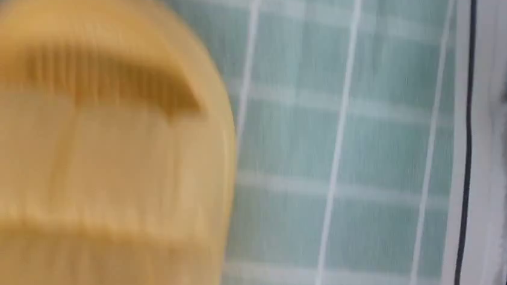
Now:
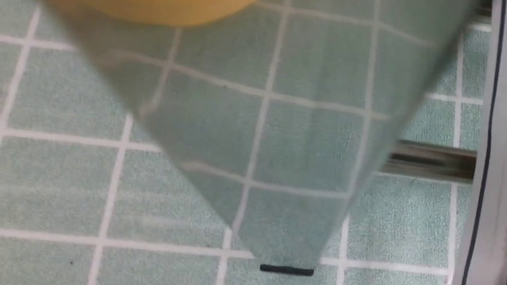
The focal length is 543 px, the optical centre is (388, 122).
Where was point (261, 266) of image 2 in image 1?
out of view
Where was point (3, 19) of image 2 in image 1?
out of view
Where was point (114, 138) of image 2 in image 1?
out of view
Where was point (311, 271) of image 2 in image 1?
out of view
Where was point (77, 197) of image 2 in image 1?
out of view
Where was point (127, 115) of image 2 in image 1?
out of view
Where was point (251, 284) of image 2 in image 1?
out of view
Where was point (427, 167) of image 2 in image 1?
out of view
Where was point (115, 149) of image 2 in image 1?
out of view
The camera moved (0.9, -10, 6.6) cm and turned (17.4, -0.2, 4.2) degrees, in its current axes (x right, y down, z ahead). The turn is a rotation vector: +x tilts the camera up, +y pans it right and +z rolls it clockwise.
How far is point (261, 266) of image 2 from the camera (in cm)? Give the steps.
In image 1: out of view, so can't triangulate
Depth: about 22.4 cm
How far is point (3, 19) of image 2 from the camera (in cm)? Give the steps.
In image 1: out of view, so can't triangulate
Depth: about 23.8 cm
